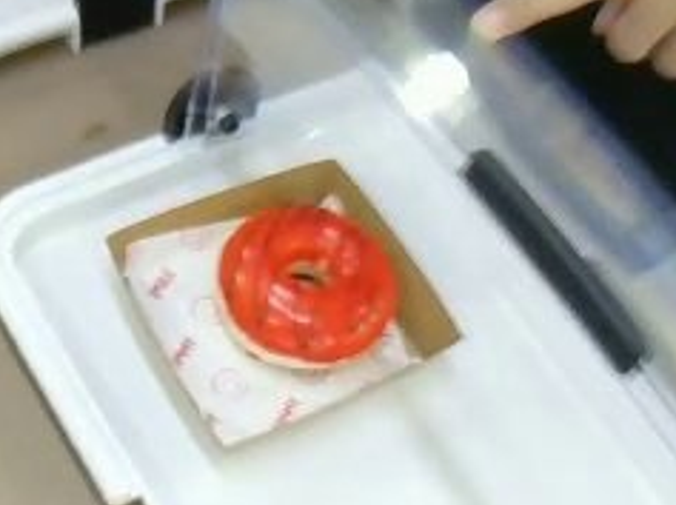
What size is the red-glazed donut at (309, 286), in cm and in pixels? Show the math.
Actual span ≈ 8.9 cm
Edges: (221, 286), (395, 286)
Span in the image = 395 - 221 = 174 px
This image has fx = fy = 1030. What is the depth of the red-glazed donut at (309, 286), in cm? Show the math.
Depth = focal length * actual span / span in the image = 1030 * 8.9 / 174 = 52.7 cm
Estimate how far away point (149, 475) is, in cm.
48.8
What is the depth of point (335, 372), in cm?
52.6
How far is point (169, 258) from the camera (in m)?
0.547
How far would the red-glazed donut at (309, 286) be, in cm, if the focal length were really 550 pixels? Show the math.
Depth = focal length * actual span / span in the image = 550 * 8.9 / 174 = 28.1 cm
